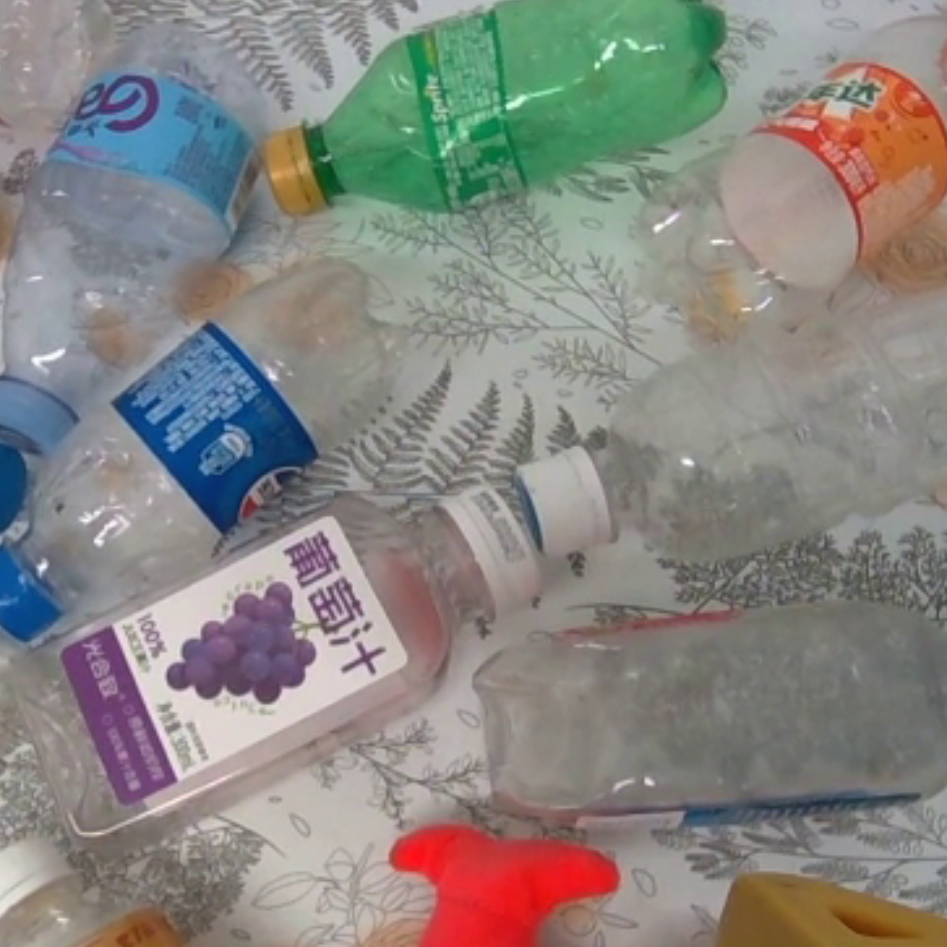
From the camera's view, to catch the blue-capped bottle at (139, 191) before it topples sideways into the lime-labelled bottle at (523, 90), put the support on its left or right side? right
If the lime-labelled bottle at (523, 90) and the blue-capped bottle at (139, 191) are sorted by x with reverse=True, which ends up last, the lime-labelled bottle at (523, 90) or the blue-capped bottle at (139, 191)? the blue-capped bottle
